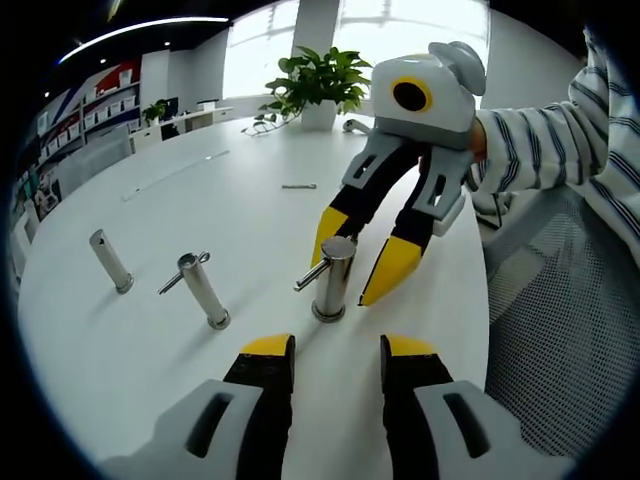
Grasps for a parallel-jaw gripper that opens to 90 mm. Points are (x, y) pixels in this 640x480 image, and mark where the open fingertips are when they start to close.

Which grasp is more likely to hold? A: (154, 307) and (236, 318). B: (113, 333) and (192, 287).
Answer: A

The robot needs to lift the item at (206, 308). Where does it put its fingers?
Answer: [[155, 330], [243, 268]]

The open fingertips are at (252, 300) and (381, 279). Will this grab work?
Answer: No

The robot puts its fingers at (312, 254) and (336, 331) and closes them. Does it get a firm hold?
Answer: Yes

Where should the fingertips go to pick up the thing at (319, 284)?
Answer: [[316, 258], [342, 314]]

